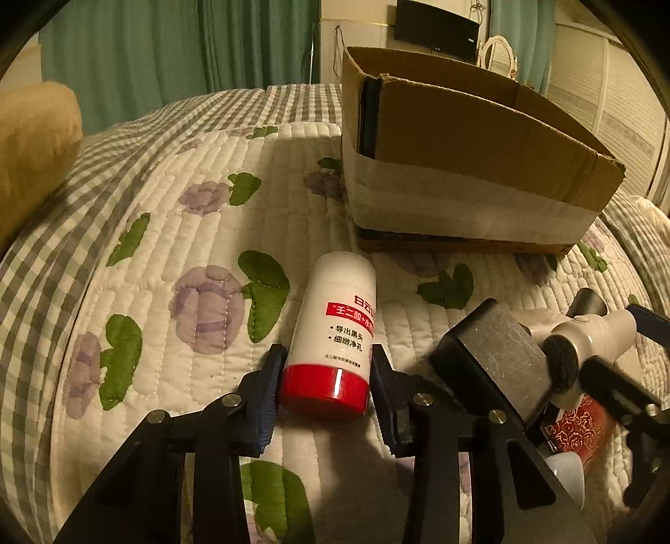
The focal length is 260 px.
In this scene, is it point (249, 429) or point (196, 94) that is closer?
point (249, 429)

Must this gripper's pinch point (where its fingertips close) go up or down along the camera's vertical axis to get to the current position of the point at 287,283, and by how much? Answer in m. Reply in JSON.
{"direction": "up", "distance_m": 0.037}

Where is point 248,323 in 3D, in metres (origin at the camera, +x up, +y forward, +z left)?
(-0.017, 0.119, 0.036)

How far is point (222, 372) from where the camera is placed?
10.3cm

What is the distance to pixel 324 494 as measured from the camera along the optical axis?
0.08 meters

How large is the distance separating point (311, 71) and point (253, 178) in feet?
6.83

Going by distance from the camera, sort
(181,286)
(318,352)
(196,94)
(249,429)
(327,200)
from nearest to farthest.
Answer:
(249,429) → (318,352) → (181,286) → (327,200) → (196,94)

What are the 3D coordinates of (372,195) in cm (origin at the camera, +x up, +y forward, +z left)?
(4.7, 12.5, -2.5)

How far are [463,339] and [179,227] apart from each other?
0.18 metres

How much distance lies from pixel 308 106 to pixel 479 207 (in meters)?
0.32

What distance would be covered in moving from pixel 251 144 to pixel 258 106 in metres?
0.15

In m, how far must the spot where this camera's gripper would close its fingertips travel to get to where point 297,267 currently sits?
0.05

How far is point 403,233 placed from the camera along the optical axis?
0.489 feet

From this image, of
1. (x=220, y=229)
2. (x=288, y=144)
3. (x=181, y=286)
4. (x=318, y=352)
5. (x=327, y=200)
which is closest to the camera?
(x=318, y=352)

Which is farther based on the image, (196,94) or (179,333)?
(196,94)

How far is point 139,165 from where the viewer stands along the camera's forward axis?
166mm

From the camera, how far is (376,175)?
0.11 meters

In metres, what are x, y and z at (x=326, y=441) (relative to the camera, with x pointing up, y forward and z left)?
(-0.064, 0.093, -0.001)

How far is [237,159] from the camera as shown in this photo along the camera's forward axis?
0.699ft

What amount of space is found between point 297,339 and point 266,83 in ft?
7.45

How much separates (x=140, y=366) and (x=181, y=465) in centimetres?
5.6

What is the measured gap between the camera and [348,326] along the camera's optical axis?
10.1 cm

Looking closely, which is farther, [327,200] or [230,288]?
[327,200]

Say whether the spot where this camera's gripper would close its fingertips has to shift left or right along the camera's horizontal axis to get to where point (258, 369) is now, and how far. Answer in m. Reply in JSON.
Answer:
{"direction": "left", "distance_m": 0.029}

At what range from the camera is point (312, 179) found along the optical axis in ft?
0.66

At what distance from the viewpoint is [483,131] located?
8.4cm

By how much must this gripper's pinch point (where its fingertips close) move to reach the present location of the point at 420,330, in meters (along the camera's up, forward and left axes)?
(0.010, 0.007, -0.055)
